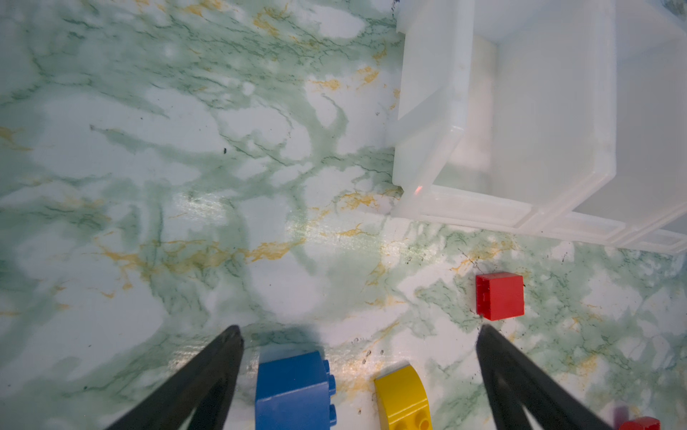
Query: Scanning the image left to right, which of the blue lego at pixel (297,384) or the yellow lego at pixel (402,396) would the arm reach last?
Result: the yellow lego
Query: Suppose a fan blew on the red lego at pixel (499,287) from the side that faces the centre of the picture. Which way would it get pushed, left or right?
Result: right
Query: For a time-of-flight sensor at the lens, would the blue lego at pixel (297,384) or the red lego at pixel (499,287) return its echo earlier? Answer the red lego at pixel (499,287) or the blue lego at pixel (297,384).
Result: the blue lego
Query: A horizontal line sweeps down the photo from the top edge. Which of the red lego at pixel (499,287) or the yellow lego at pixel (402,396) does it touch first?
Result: the red lego
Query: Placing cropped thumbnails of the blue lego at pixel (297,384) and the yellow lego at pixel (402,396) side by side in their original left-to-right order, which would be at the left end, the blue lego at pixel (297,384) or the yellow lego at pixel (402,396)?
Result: the blue lego
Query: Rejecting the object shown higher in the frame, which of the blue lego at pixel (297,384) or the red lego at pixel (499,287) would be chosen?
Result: the blue lego
